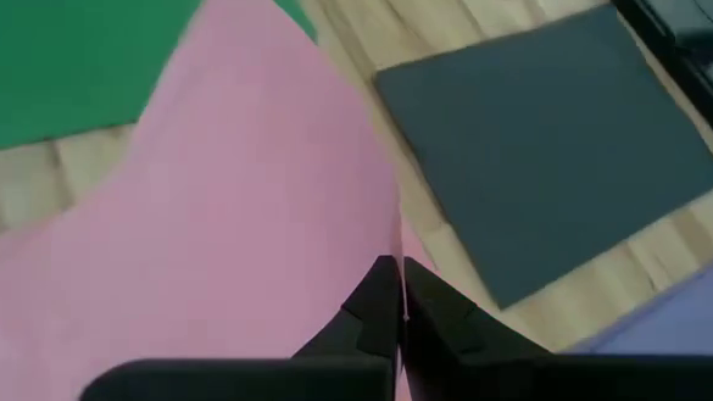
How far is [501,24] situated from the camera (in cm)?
42.2

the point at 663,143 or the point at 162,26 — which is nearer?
the point at 162,26

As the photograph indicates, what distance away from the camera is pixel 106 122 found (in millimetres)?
312

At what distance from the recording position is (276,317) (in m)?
0.27

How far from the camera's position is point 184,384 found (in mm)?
35

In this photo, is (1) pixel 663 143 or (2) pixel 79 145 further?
(1) pixel 663 143

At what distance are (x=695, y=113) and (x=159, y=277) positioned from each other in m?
0.54

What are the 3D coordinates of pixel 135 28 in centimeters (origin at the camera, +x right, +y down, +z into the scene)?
(-19.0, -14.8, 34.6)

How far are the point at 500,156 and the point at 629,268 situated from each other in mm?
149

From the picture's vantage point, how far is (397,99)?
14.31 inches

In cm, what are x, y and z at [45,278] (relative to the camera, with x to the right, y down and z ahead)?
(-20.8, 5.2, 26.5)

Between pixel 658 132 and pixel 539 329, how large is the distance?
0.26m

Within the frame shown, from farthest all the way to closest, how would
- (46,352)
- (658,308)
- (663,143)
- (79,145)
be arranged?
(663,143), (658,308), (79,145), (46,352)

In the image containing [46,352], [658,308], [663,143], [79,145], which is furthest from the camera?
[663,143]

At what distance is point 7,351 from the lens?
248mm

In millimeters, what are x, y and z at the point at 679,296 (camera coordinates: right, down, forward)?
(283, 84, 340)

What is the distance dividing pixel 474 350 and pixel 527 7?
1.559 feet

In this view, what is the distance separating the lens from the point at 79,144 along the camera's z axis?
0.994 ft

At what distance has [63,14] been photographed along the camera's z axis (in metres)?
0.34

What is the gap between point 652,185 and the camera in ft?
1.24

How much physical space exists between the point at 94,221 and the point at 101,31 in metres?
0.17

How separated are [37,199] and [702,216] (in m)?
0.57
